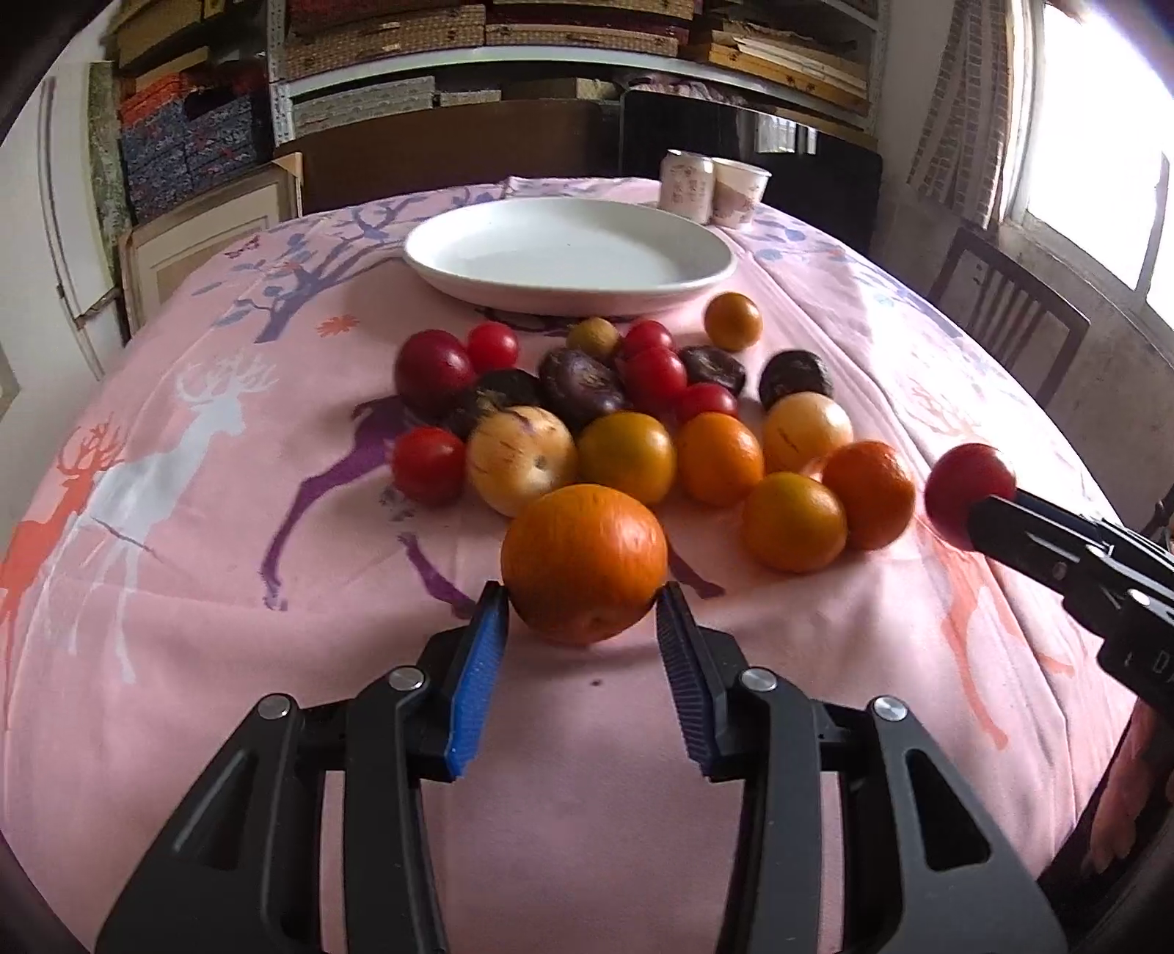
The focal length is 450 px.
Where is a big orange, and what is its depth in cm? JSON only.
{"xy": [582, 561], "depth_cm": 10.6}
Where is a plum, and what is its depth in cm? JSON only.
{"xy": [968, 489], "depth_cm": 10.9}
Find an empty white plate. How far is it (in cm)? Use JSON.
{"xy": [569, 254], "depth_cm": 35.0}
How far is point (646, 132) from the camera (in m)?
0.907
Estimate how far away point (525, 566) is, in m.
0.112
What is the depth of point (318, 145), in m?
0.778
